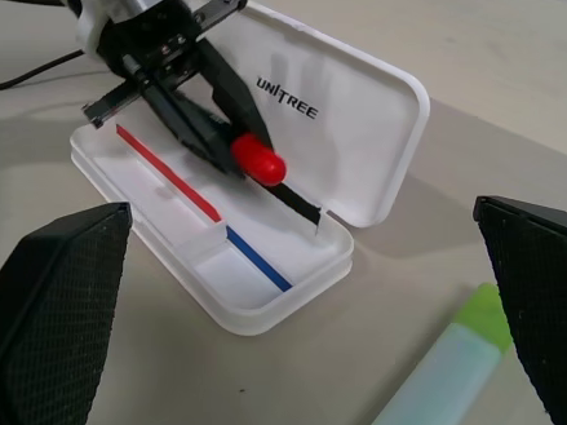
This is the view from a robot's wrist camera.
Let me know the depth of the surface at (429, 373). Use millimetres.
226 mm
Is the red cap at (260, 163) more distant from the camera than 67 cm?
No
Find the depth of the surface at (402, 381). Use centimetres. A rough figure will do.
23 cm
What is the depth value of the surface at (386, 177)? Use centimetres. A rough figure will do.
26 cm
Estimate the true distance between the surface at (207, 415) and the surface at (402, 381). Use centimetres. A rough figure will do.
9 cm
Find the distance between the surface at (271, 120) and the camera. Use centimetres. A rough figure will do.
31 cm
